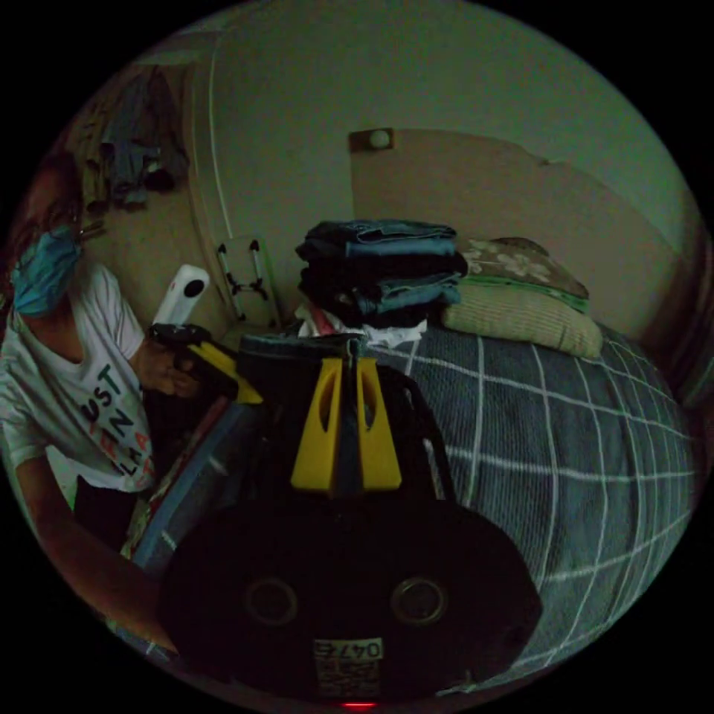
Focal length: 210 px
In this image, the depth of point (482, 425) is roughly 37 cm.
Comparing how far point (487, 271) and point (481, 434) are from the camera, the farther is point (487, 271).
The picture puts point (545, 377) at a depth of 42 cm.
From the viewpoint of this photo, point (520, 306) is 45 cm away.
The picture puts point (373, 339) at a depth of 52 cm.
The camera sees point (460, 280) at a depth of 51 cm.
